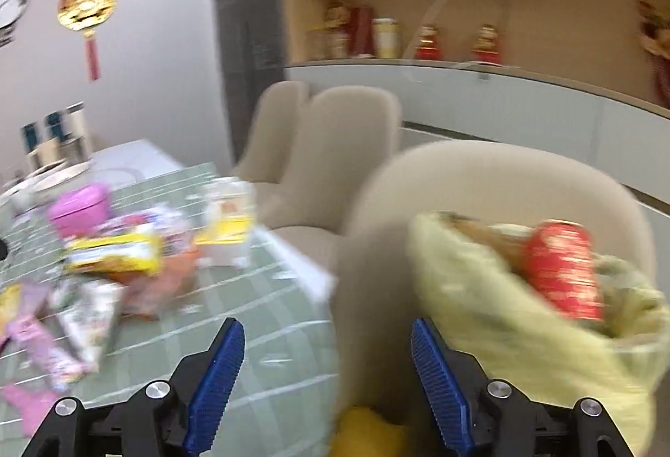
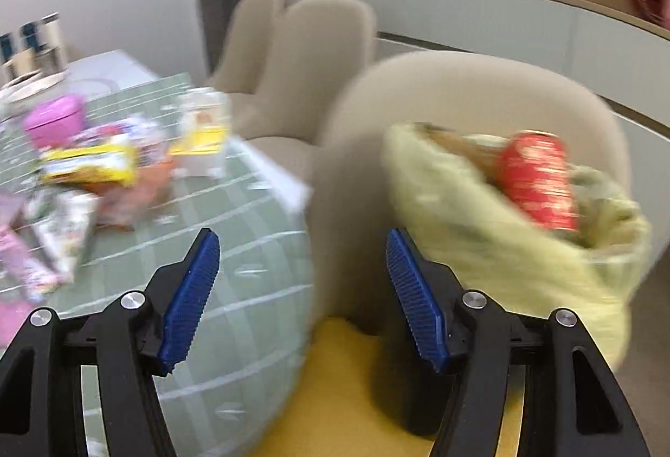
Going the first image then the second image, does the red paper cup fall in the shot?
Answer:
no
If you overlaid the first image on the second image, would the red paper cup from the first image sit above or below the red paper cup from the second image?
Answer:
below
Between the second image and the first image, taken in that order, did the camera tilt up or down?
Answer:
up
